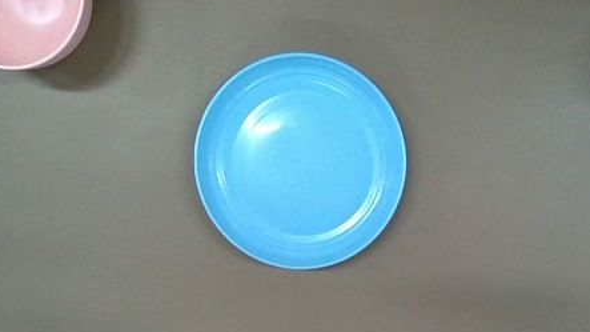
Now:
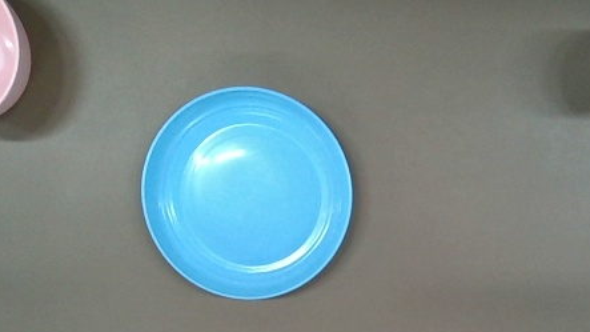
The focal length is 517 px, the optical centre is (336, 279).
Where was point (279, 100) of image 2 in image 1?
[340, 70]
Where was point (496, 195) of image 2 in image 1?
[545, 183]
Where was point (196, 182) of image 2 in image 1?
[248, 146]
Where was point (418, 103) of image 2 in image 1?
[478, 84]
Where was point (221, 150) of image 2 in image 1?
[276, 116]
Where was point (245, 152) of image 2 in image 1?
[300, 120]
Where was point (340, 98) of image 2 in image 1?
[400, 72]
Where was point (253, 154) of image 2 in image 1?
[308, 122]
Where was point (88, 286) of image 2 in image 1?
[130, 243]
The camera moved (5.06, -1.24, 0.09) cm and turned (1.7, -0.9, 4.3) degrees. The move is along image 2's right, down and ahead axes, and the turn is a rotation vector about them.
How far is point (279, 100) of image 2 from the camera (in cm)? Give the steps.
In image 1: (340, 70)
Lens distortion: small
With the camera's turn undone = (340, 70) rotated by (-1.7, 0.9, -4.3) degrees = (333, 88)
Parallax in x = 333 - 279 = 54 px
Pixels from centre = 333 - 336 = -3 px
Depth = (focal length * move right - pixels from centre * move ahead) / parallax = (517 * 5.06 - (-3) * 0.09) / 54 = (2616.02 - (-0.27)) / 54 = 2616.29 / 54 = 48.4 cm
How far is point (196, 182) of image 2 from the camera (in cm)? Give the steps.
In image 1: (248, 146)
Lens distortion: small
With the camera's turn undone = (248, 146) rotated by (-1.7, 0.9, -4.3) degrees = (248, 169)
Parallax in x = 248 - 196 = 52 px
Pixels from centre = 248 - 336 = -88 px
Depth = (focal length * move right - pixels from centre * move ahead) / parallax = (517 * 5.06 - (-88) * 0.09) / 52 = (2616.02 - (-7.92)) / 52 = 2623.94 / 52 = 50.5 cm
